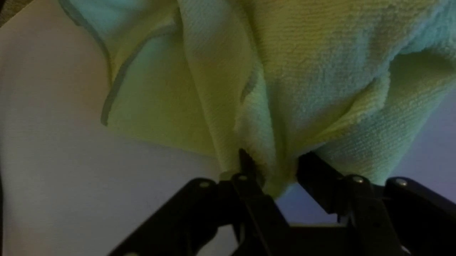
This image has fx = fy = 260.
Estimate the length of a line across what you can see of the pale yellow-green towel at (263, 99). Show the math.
Physical size ≈ 22.2 cm
Endpoints: (106, 99), (441, 99)
Size in the image = 441 - 106 = 335 px
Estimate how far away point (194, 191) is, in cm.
11.4
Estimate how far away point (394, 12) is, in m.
0.114
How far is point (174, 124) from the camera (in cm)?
19.5
